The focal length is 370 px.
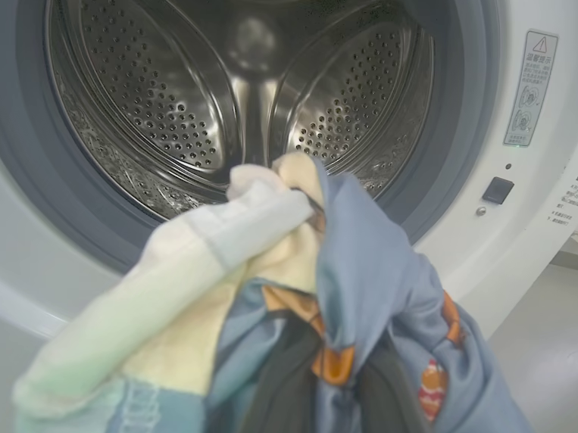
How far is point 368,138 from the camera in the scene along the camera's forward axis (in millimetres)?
646

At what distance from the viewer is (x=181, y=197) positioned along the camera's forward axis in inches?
24.67

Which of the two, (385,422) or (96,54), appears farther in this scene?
(96,54)

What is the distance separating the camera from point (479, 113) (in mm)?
261

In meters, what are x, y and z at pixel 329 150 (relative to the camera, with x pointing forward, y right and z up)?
(0.665, 0.072, 0.116)

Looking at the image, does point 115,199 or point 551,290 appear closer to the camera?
point 115,199

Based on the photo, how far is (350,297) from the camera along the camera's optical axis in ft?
0.24

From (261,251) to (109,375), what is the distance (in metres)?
0.04

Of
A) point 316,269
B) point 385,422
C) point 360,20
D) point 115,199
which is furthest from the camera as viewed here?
point 360,20

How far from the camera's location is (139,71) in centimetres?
58.7

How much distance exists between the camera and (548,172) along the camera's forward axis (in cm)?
28.2

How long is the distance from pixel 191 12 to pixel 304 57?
0.532 feet

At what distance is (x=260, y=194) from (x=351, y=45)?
0.55 metres

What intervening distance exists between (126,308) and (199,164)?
612mm

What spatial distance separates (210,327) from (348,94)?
0.59 meters

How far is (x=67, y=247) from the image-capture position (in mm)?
290

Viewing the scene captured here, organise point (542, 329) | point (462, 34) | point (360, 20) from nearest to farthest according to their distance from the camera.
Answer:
point (462, 34)
point (360, 20)
point (542, 329)

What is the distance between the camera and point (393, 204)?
0.34 meters

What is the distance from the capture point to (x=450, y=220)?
312 millimetres

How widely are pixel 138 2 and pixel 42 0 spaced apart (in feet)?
1.10

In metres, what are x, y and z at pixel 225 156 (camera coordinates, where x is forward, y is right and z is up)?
(0.654, -0.104, 0.099)

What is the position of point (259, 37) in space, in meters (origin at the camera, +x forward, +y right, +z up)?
(0.554, -0.039, 0.252)

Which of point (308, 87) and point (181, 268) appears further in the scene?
point (308, 87)
